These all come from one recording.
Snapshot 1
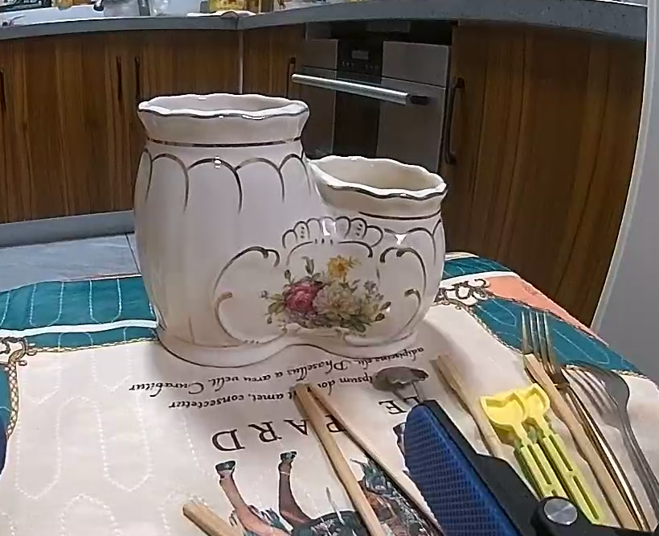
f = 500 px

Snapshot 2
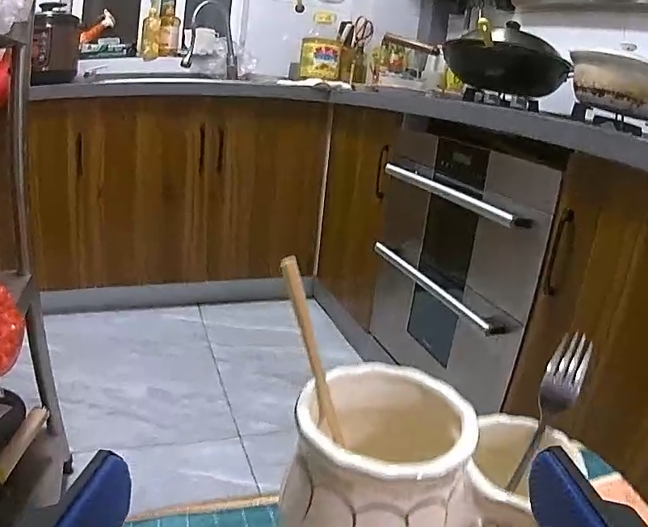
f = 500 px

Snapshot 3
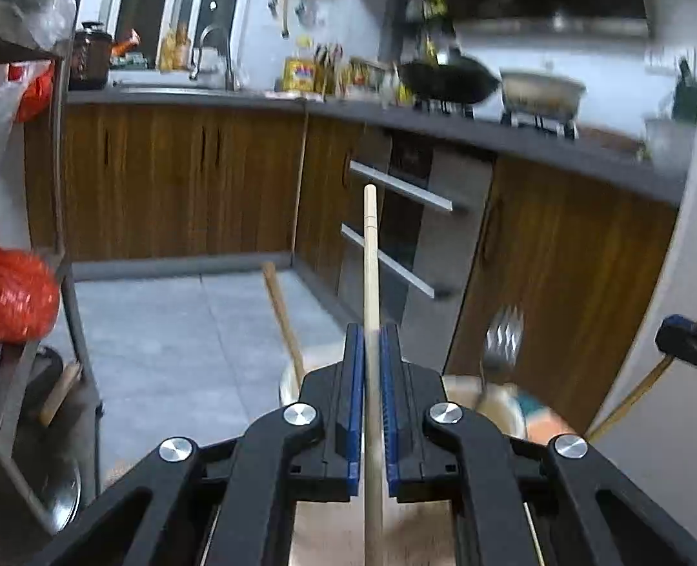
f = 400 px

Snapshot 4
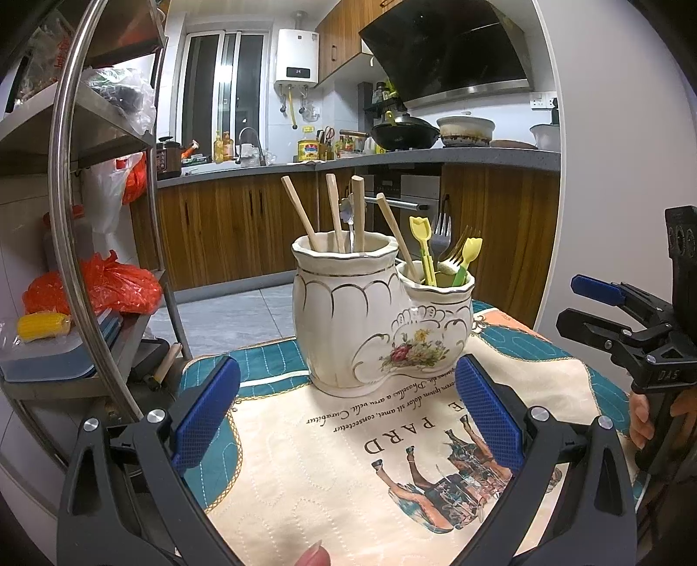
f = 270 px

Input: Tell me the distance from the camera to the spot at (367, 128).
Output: 72.1 in from the camera.
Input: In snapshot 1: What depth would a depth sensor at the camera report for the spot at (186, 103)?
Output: The depth is 10.0 in.
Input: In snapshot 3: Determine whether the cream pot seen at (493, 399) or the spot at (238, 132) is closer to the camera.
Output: The cream pot seen at (493, 399) is closer.
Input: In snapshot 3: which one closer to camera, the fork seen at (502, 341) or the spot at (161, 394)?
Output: I'd say the fork seen at (502, 341).
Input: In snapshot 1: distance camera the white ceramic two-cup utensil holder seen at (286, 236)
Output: Roughly 9.1 in.
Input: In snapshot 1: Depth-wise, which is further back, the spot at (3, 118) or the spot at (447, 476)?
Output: The more distant is the spot at (3, 118).
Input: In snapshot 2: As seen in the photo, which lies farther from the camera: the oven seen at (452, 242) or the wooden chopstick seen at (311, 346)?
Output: Farther: the oven
